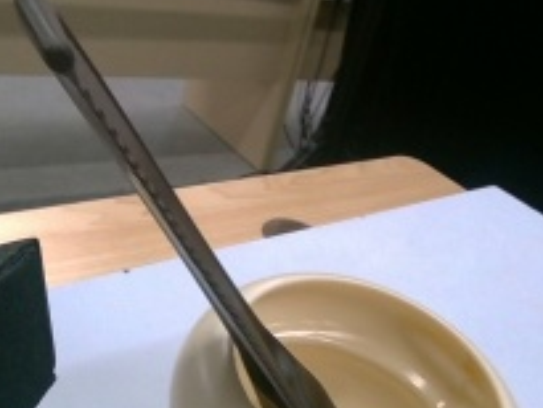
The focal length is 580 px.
Input: If you measured straight from the spot at (91, 54) to the spot at (268, 67) with a ruler, what would you get? No need to be exact.
Output: 57 cm
Input: How far from the camera would you say the spot at (303, 282) is? No need to be exact.
Output: 19 cm
Input: Please give distance of the spot at (139, 404) from the spot at (229, 369). No need to be exact.
Output: 12 cm
Input: Depth estimate for the spot at (139, 404), please. No need to be exact.
Output: 25 cm
Input: depth of the spot at (91, 54)
No need to be exact.
Output: 149 cm
Input: So how far away from us is the spot at (268, 67) in this picture? No need to be exact.
Output: 184 cm
Input: camera to the spot at (229, 369) longer than camera to the spot at (136, 343)? Reply YES or NO.
Output: NO
Input: Is distance camera to the spot at (221, 372) smaller than 30 cm? Reply YES or NO.
Output: YES
